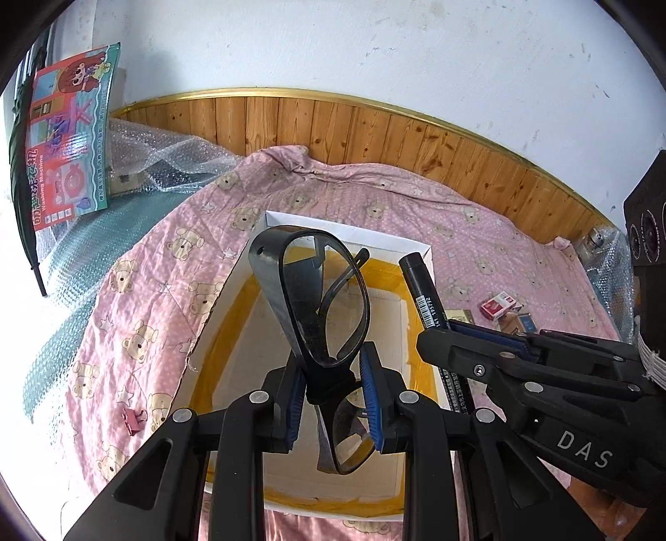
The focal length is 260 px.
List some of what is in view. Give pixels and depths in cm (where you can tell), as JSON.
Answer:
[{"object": "knotty pine-plank headboard", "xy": [333, 125], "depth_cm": 54.5}, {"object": "scuffed white plaster wall", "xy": [374, 50]}]

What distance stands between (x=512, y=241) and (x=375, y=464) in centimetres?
67.5

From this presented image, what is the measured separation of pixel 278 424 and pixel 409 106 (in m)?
0.652

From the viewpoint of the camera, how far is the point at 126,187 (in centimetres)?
50.6

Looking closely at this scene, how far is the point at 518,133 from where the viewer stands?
0.452 meters

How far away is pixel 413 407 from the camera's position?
7.3 centimetres

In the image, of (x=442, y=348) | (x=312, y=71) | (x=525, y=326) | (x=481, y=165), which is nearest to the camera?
(x=442, y=348)

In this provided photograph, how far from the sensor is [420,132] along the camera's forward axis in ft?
1.712

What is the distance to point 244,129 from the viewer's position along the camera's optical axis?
567mm

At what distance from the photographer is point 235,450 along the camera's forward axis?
0.054 meters

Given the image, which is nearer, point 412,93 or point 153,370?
point 153,370

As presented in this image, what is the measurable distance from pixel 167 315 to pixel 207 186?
291 millimetres

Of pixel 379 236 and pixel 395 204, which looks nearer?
pixel 379 236

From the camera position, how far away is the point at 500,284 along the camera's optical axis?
1.575 feet

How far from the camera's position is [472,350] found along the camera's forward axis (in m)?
0.098

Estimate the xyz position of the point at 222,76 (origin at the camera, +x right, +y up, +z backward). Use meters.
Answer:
(-0.285, 0.533, -0.454)

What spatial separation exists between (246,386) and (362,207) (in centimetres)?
43.1

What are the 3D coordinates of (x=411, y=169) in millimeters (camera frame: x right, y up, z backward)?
(206, 296, -601)
